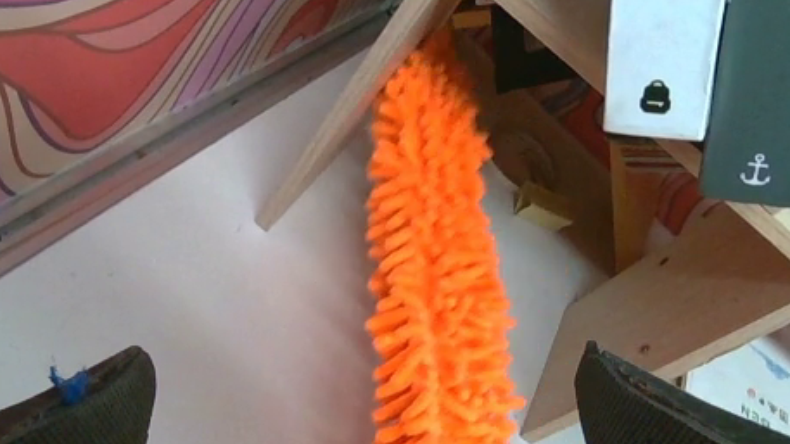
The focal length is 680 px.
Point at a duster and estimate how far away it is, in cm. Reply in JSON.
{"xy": [441, 387], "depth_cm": 35.2}
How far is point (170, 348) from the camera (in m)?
0.413
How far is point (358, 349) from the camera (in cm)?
47.9
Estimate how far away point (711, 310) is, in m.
0.413
